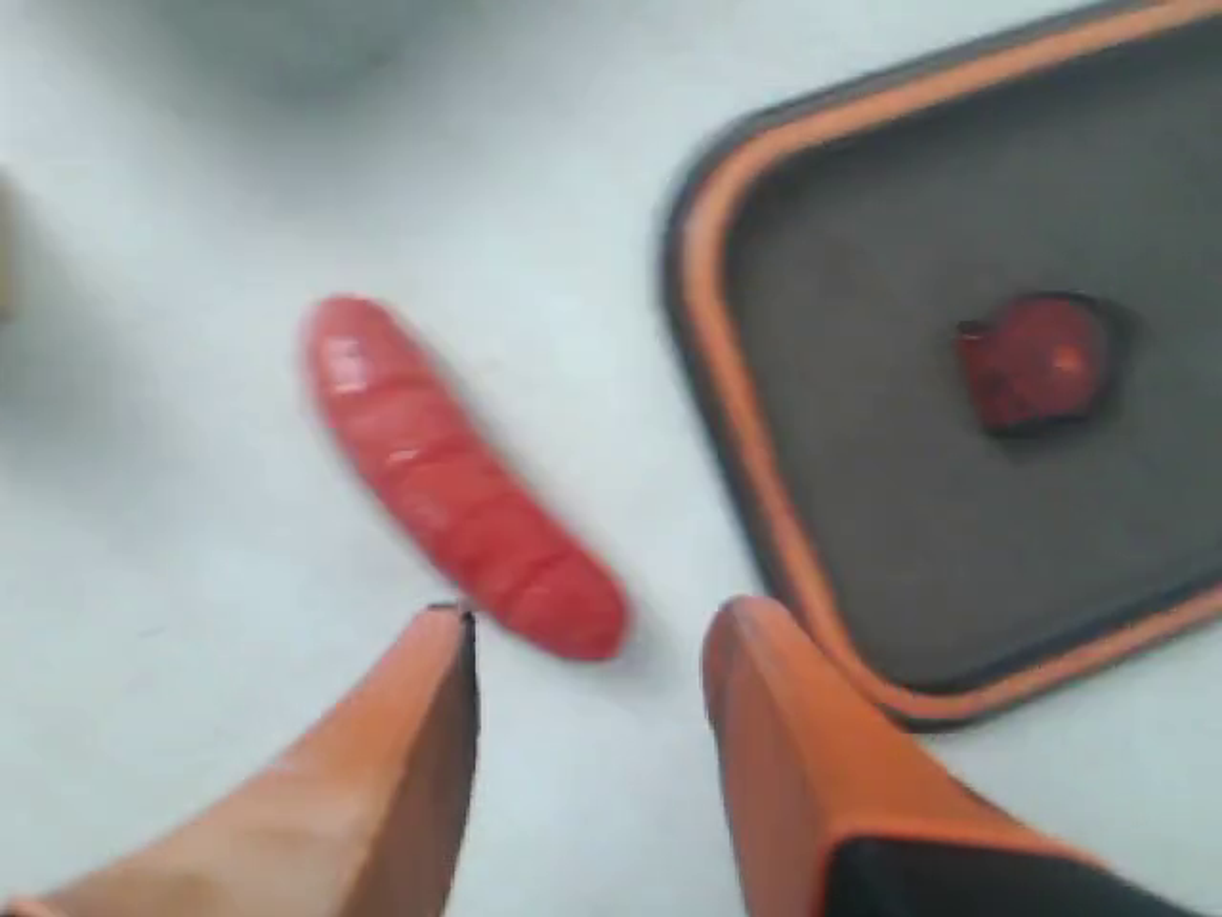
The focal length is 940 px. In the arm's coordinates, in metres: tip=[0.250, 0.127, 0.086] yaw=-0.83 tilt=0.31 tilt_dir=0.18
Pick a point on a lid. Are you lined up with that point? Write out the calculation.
Lid: at (898, 438)
Going straight down, the gripper lands at: (535, 529)
Offset right in the picture: about 0.093 m
Offset up in the picture: about 0.016 m
Picture right, in the arm's axes = (cos(yaw), sin(yaw)) = (cos(-0.83), sin(-0.83)) = (0.675, -0.738)
Picture up, in the arm's axes = (-sin(yaw), cos(yaw)) = (0.738, 0.675)
Move = offset right * picture right + offset up * picture up = 0.093 * (0.675, -0.738) + 0.016 * (0.738, 0.675) = (0.075, -0.058) m
Goal = tip + move = (0.250, 0.127) + (0.075, -0.058) = (0.325, 0.069) m
Length of the move = sqrt(0.075^2 + (-0.058)^2) = 0.095 m
Lined up (within 0.02 m)? 0.095 >= 0.02, so no
